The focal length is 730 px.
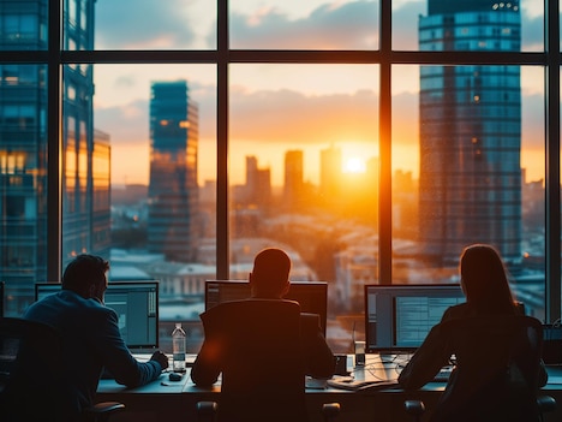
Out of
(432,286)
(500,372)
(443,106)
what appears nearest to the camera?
(500,372)

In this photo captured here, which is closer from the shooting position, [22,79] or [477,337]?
[477,337]

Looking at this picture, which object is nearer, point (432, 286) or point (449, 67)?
point (432, 286)

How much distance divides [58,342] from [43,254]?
6.76 ft

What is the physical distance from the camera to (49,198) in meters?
4.83

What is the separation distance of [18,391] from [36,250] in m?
2.05

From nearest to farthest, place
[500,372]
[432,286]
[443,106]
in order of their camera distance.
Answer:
[500,372], [432,286], [443,106]

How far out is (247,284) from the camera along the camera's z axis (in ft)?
13.5

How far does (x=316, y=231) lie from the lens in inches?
192

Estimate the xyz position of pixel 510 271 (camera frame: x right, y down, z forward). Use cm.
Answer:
(155, 41, 488)

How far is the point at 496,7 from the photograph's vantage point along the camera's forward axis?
4905 millimetres

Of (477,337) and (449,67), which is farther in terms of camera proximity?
(449,67)

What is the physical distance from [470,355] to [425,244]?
1.95 m

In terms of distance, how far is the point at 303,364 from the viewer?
2.97 metres

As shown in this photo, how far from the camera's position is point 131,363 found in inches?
135

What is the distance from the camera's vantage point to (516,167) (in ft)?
16.0

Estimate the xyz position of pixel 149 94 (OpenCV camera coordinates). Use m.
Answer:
(-0.88, -0.78, 4.87)

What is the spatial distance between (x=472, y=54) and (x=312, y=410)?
100 inches

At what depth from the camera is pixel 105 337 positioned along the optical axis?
3273 mm

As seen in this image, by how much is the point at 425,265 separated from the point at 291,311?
2.17 metres

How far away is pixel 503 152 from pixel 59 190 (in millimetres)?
2993

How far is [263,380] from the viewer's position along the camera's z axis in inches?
114

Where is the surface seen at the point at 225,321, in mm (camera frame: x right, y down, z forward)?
(-223, 441, 2897)
